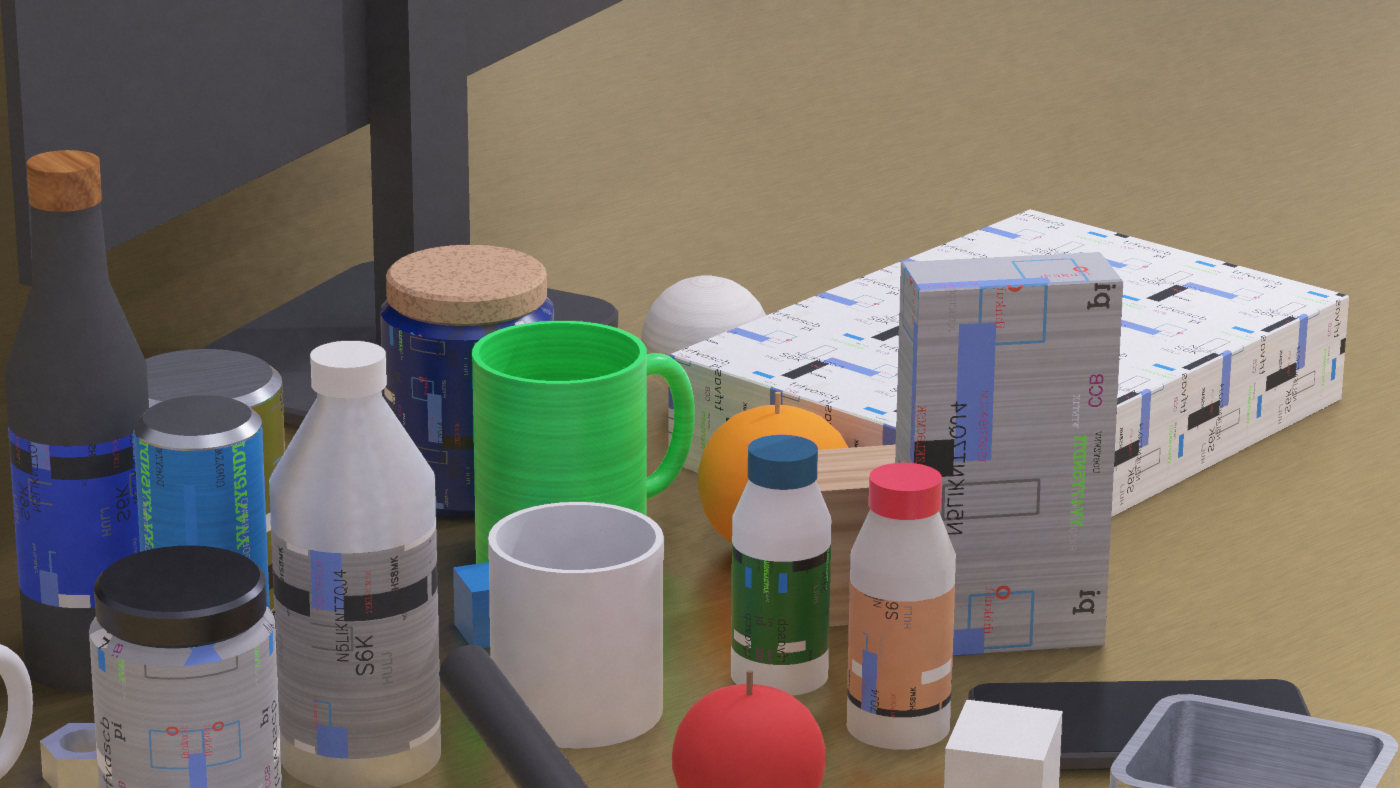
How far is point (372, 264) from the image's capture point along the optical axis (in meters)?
2.064

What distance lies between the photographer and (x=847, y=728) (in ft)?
5.108

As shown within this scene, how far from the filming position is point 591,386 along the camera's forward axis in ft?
5.387

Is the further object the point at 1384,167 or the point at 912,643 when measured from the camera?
the point at 1384,167

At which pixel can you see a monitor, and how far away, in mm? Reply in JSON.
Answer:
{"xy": [261, 109], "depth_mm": 1794}

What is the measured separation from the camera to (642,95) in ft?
7.874

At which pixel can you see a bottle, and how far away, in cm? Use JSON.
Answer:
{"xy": [355, 585], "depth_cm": 146.8}

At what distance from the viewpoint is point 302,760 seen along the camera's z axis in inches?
59.27

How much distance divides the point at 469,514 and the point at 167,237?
45.1 centimetres

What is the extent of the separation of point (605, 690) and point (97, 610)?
0.243m

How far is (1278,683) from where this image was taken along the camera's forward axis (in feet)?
5.186

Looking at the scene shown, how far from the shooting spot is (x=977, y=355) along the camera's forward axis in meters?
1.570

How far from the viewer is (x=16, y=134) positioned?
163.1 centimetres

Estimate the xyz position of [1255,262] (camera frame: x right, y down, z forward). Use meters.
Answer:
(0.319, -0.075, 2.105)

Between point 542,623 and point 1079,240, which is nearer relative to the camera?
point 542,623

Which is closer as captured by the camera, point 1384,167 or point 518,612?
point 518,612

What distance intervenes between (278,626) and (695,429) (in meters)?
0.361

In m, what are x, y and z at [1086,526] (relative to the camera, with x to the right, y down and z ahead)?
(0.170, 0.058, 1.609)

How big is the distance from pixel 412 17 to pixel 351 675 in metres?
0.479
